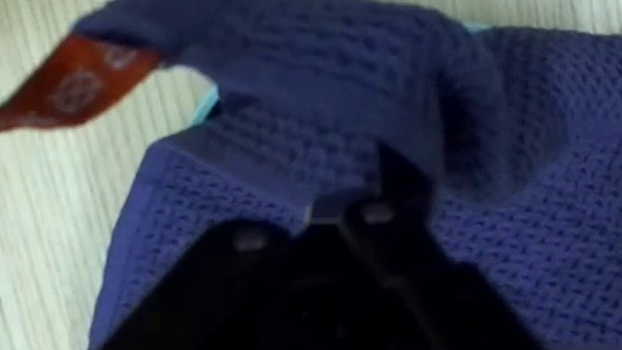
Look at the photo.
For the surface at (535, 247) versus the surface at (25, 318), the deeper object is the surface at (25, 318).
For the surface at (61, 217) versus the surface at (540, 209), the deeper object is the surface at (61, 217).
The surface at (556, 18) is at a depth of two hundred seventy-seven millimetres.
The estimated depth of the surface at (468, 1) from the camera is two hundred seventy-six millimetres.
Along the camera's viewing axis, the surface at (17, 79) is two hundred eighty-four millimetres out.
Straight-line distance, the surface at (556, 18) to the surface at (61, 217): one hundred eighty-three millimetres.
